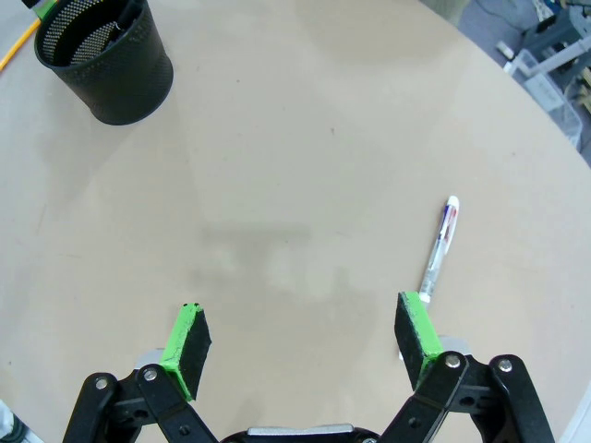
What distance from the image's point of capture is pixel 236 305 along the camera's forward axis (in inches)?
9.31

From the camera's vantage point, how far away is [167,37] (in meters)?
0.25

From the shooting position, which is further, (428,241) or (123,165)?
(428,241)

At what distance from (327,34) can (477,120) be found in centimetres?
16.5

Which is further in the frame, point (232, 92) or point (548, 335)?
point (548, 335)

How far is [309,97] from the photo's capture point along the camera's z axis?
258 mm

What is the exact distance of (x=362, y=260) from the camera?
252 mm

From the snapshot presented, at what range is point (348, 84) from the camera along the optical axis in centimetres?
26.4

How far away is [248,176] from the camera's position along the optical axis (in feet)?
0.81

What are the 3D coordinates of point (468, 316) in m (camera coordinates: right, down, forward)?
(0.152, 0.077, 0.261)

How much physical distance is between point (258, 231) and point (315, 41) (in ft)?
0.57

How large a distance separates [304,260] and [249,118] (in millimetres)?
117

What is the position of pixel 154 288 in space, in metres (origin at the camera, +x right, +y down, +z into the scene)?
(-0.104, 0.044, 0.229)

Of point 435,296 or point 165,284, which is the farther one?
point 435,296

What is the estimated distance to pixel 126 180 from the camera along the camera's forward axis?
0.763 ft

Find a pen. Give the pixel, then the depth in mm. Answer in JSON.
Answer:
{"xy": [439, 247], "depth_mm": 254}

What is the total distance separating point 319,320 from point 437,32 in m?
0.30

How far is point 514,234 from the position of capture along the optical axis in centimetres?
27.5
